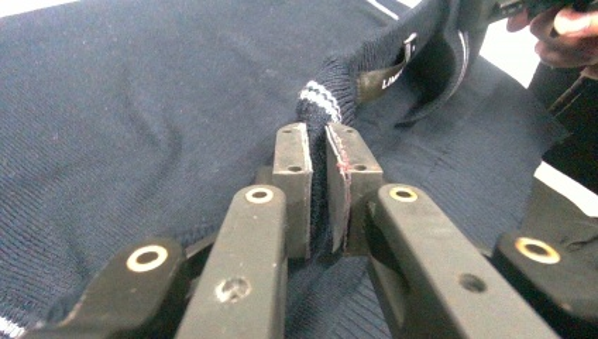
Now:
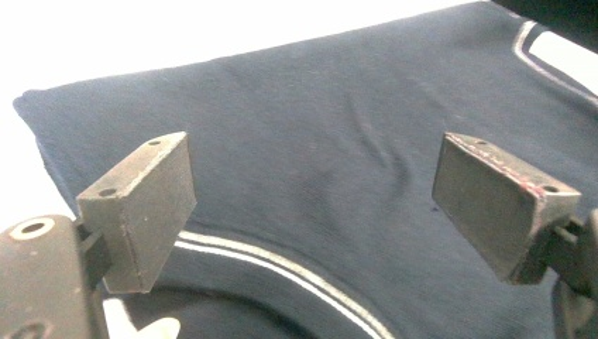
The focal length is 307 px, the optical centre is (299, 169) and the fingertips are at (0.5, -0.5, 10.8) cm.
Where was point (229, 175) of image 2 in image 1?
out of view
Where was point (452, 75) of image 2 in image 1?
[278, 24]
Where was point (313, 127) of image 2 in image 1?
[61, 112]
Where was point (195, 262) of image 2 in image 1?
out of view
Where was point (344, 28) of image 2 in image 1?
out of view
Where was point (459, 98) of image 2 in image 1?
[279, 49]
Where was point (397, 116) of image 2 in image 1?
[190, 81]
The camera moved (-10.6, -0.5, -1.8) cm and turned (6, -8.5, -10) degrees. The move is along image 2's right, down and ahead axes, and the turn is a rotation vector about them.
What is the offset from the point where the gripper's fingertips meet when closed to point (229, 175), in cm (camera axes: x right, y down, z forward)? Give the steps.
In image 1: out of view, so can't triangulate
Depth ≈ 16.2 cm
Right of the camera = (x − centre x) × depth ÷ focal length = (229 − 299) × 16.2 ÷ 307 = -3.7 cm
Down from the camera = (y − centre y) × depth ÷ focal length = (175 − 169) × 16.2 ÷ 307 = 0.3 cm
Offset = (right, down, depth) − fingertips = (-3.7, 0.3, 16.2) − (0.5, -0.5, 10.8) = (-4.2, 0.8, 5.4) cm
Between the fingers? no
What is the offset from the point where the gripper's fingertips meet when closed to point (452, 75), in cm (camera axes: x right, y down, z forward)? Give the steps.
In image 1: (278, 24)
Lens distortion: small
With the camera's turn undone = (278, 24) rotated by (-6, 8.5, 10) degrees = (345, 63)
Parallax in x = 345 − 452 = -107 px
Pixels from centre = 345 − 299 = 46 px
Depth = (focal length × move right − pixels from centre × move ahead) ÷ parallax = (307 × (-10.6) − 46 × (-1.8)) ÷ (-107) = (-3254.2 − (-82.8)) ÷ (-107) = -3171.4 ÷ (-107) = 29.6 cm
Right of the camera = (x − centre x) × depth ÷ focal length = (452 − 299) × 29.6 ÷ 307 = 14.8 cm
Down from the camera = (y − centre y) × depth ÷ focal length = (75 − 169) × 29.6 ÷ 307 = -9.1 cm
Offset = (right, down, depth) − fingertips = (14.8, -9.1, 29.6) − (0.5, -0.5, 10.8) = (14.3, -8.6, 18.8) cm
Between the fingers? no
